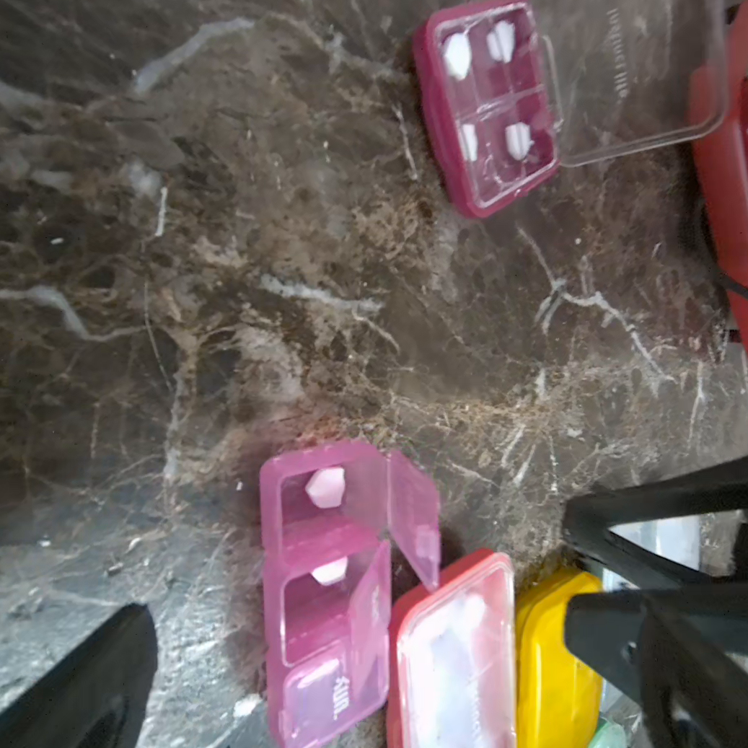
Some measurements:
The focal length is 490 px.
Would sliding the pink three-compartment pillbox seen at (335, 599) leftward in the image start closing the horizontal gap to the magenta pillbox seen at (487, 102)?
No

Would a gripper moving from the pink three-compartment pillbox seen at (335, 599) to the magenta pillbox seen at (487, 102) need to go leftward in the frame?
No

